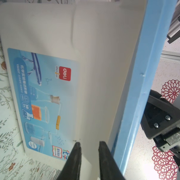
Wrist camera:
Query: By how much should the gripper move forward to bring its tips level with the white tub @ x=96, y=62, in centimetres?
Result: Approximately 4.8 centimetres.
